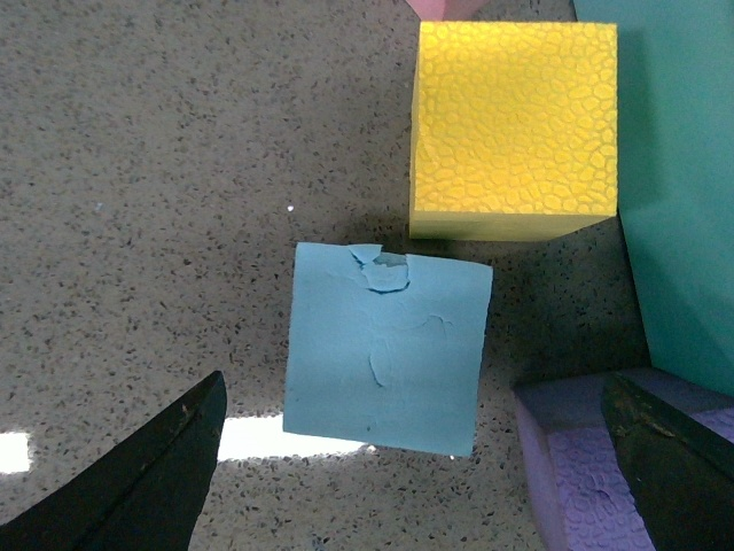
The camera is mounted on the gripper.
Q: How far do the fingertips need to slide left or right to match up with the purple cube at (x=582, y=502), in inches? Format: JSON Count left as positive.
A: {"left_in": -2.1}
